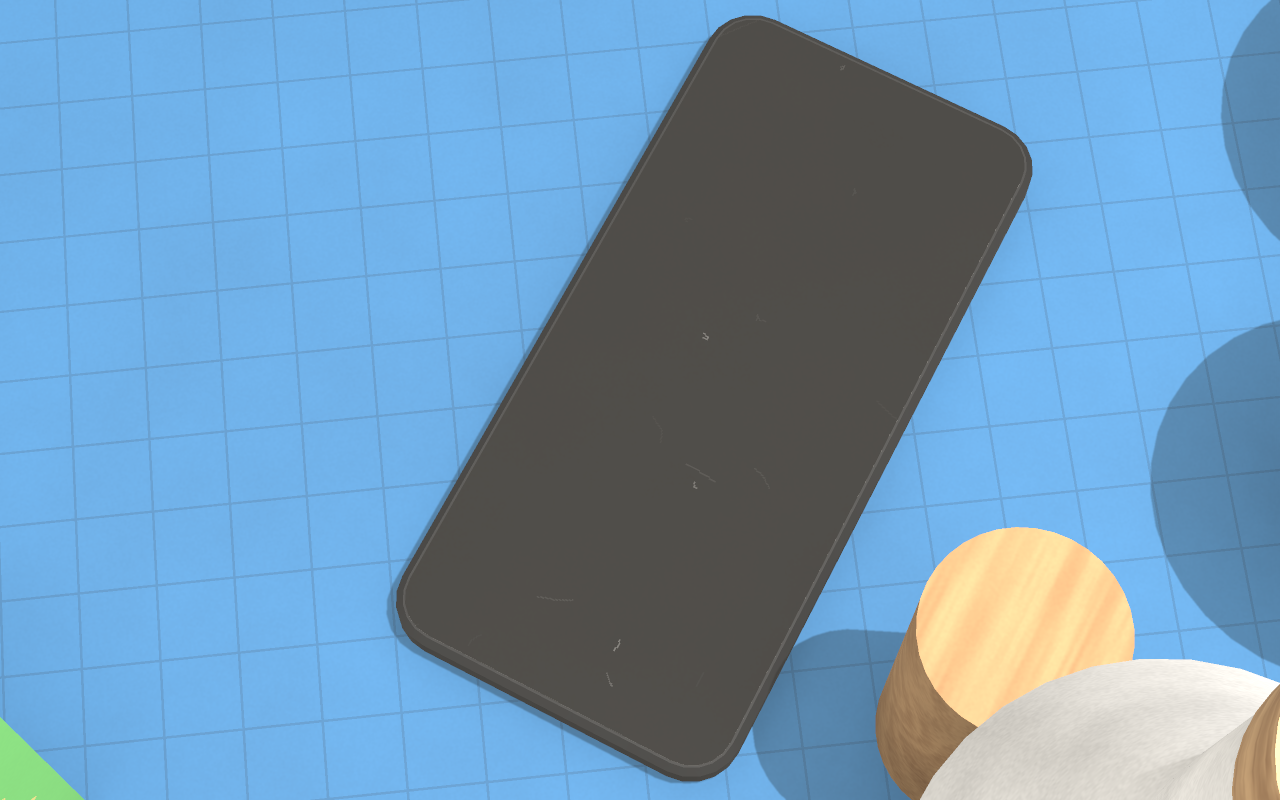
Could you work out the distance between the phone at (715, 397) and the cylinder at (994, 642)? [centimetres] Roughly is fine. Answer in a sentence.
A string stretched from the phone at (715, 397) to the cylinder at (994, 642) would measure 11 cm.
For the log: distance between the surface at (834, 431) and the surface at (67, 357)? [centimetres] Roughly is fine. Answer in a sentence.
The actual distance between the surface at (834, 431) and the surface at (67, 357) is close to 16 cm.
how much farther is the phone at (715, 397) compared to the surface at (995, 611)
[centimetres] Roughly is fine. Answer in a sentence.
The distance from the camera to the phone at (715, 397) exceeds that to the surface at (995, 611) by 9 cm.
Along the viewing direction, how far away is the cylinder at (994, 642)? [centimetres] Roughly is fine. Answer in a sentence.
From where the picture was taken, the cylinder at (994, 642) is about 46 cm away.
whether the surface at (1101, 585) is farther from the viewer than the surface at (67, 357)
nope
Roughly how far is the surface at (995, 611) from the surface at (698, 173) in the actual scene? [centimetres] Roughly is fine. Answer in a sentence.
The surface at (995, 611) and the surface at (698, 173) are 14 cm apart.
